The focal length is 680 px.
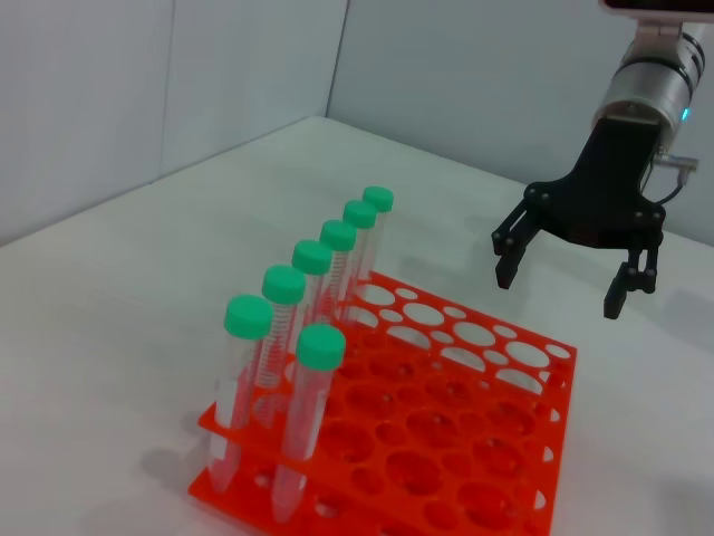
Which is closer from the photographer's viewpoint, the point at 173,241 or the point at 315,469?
the point at 315,469

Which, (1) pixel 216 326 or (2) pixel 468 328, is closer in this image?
(1) pixel 216 326

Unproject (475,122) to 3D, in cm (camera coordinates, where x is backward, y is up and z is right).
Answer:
(-91.0, 19.8, 16.9)

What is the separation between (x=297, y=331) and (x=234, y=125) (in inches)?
17.99

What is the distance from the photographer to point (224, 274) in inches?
21.46

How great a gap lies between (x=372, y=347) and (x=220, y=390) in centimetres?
12.2

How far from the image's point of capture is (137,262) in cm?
53.1

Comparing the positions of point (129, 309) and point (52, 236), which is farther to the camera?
point (52, 236)

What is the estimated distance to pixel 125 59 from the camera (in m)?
0.557

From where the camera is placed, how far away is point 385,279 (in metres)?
0.484

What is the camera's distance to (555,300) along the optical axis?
633 millimetres

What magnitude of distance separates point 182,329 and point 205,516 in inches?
6.19

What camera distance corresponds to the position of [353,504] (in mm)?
339

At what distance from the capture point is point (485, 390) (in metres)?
0.402

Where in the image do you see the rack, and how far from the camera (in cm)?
(470, 448), 35.3 cm

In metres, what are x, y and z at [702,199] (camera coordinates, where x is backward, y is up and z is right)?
(-0.845, 0.088, 0.434)

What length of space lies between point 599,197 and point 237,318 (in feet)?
0.909

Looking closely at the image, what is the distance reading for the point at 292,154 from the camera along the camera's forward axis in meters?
0.809
